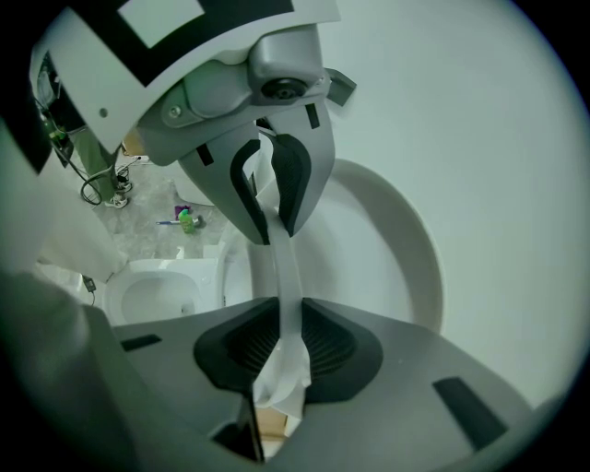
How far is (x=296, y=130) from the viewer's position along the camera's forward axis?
0.075m

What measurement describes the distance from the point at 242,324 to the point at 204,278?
0.481 metres

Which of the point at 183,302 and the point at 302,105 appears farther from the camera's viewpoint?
the point at 183,302

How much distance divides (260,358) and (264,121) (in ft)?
0.500

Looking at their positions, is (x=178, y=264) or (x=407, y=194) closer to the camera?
(x=407, y=194)

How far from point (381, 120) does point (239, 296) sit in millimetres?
647

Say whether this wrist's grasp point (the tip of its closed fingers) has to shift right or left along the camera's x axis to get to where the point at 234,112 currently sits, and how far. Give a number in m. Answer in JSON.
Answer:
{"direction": "left", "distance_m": 0.023}

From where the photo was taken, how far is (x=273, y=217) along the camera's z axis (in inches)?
5.39

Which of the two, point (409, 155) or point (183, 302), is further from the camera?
point (183, 302)

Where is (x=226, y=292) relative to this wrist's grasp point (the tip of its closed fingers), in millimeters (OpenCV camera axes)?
(-218, 144, 298)

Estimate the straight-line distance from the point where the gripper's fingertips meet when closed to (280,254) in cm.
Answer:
3.9

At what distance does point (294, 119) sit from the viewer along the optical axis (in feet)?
0.229

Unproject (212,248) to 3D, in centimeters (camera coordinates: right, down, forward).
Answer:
(-56.0, 11.0, 85.6)

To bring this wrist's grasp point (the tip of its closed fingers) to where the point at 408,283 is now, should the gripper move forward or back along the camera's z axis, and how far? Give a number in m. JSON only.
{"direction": "back", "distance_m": 0.020}

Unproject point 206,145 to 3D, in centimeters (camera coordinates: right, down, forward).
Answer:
(-4.9, -4.8, 6.1)

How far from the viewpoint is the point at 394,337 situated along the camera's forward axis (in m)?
0.042

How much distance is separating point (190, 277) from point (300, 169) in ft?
1.742

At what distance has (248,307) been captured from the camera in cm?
8.7

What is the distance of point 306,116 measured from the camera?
0.231 feet

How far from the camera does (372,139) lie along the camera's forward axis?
303mm

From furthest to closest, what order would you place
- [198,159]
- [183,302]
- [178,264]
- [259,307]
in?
[183,302] → [178,264] → [259,307] → [198,159]

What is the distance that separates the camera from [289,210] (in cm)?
12.5

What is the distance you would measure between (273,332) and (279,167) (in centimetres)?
14.2

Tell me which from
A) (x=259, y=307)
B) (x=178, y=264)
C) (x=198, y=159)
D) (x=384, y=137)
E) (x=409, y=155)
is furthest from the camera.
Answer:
(x=178, y=264)

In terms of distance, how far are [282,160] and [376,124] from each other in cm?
36.1

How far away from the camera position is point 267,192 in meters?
0.235

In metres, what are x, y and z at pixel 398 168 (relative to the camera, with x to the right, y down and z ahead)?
(0.232, -0.144, 0.253)
